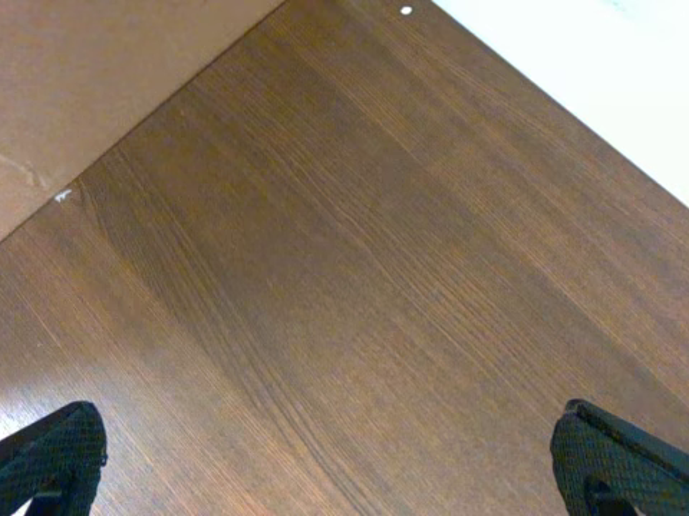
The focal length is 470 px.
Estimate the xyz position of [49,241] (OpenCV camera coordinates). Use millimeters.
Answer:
(-297, -17, 462)

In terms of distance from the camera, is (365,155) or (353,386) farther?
(365,155)

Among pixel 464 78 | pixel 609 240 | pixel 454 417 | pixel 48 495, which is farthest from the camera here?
pixel 464 78

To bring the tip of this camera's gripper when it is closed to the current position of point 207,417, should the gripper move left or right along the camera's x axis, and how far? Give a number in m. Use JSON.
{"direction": "left", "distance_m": 0.122}

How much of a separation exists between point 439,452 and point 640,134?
34.7 centimetres

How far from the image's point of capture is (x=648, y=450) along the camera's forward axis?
0.070 meters

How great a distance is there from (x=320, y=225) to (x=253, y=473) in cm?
23.4

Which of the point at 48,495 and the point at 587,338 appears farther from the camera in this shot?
the point at 587,338

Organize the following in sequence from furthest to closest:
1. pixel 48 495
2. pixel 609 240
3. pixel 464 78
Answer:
pixel 464 78
pixel 609 240
pixel 48 495

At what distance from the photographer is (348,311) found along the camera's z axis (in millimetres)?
435

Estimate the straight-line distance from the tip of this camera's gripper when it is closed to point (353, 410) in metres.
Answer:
0.336

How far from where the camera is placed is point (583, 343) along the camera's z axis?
1.385ft

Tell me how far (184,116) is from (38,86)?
13.2 cm

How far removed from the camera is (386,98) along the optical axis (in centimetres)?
48.4

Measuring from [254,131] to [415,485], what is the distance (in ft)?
1.216

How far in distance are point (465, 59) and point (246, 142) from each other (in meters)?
0.246

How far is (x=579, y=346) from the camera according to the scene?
422 mm

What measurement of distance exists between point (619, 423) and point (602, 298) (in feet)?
1.311

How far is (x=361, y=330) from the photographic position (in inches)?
16.96

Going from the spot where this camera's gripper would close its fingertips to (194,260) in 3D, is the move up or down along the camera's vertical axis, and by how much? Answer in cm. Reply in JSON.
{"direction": "up", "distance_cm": 3.2}

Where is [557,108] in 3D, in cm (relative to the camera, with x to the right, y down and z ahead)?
(21.7, -15.3, 47.5)

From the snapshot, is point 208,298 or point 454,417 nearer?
point 454,417

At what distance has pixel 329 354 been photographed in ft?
1.400

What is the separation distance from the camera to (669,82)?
0.378 meters

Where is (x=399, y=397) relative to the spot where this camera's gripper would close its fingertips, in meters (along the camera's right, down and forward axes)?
(0.051, 0.091, 0.321)

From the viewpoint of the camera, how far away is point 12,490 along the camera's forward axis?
6.8 centimetres

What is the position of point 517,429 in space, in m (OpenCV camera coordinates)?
(0.151, 0.150, 0.407)
